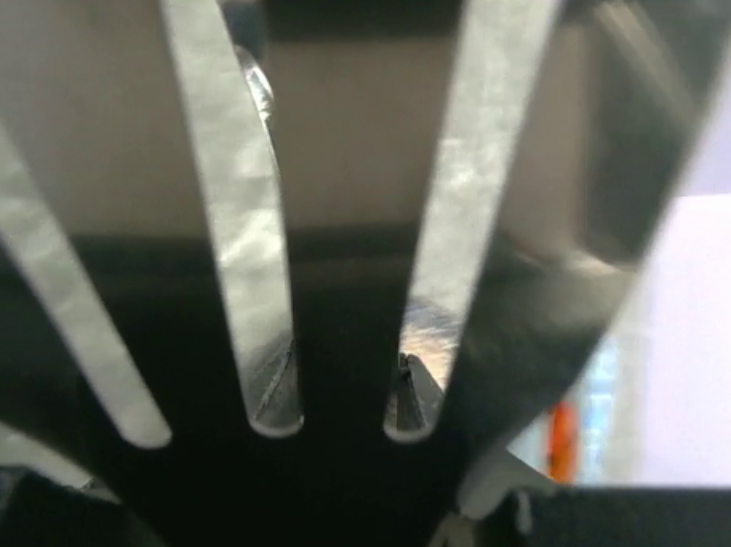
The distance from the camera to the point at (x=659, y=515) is 3.2 cm.
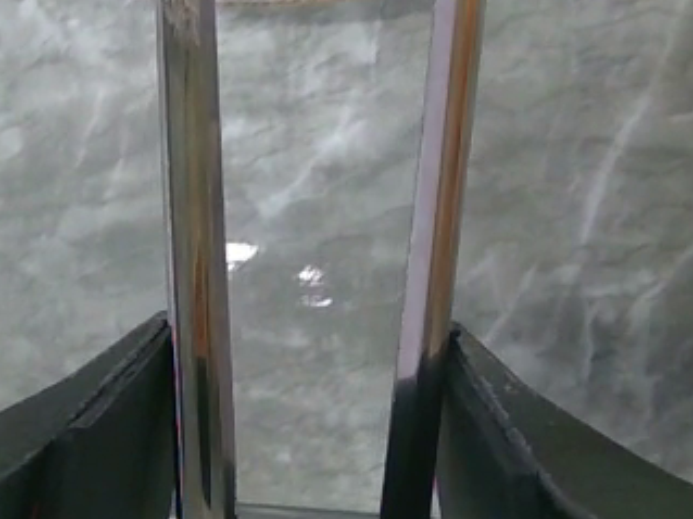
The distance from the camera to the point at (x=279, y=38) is 23.2 cm.
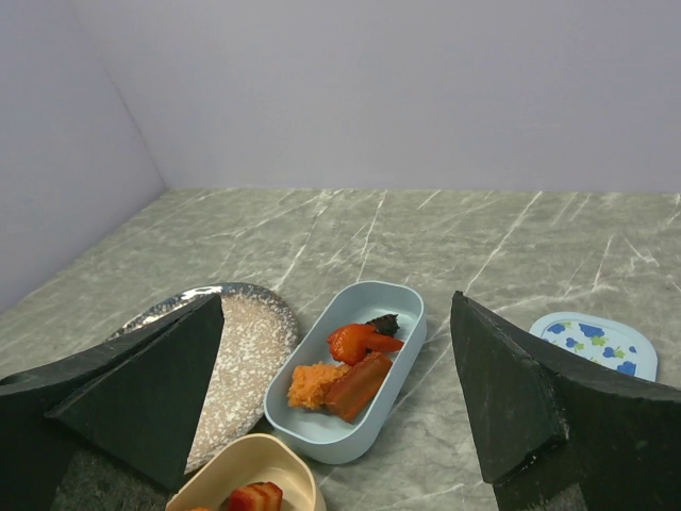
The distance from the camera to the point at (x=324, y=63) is 63.5 cm.
